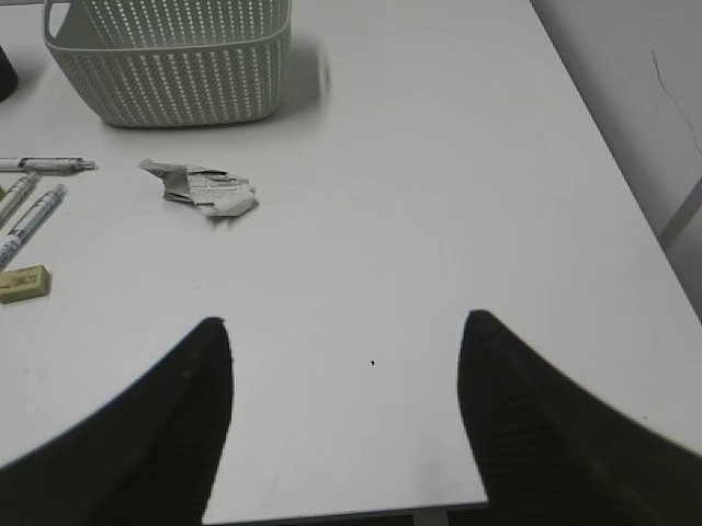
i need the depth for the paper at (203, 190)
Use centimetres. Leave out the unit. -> 44.7
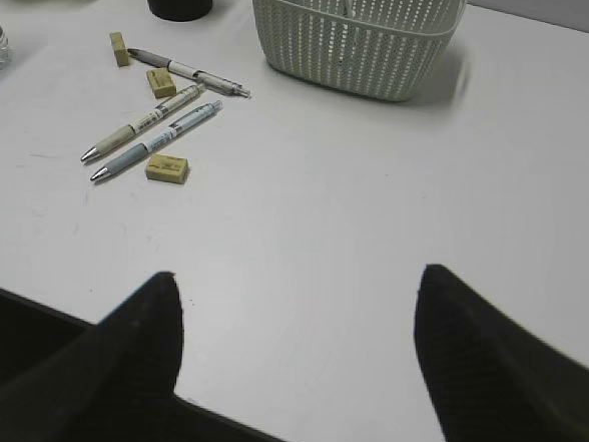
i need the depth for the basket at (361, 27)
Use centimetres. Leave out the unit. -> 44.0
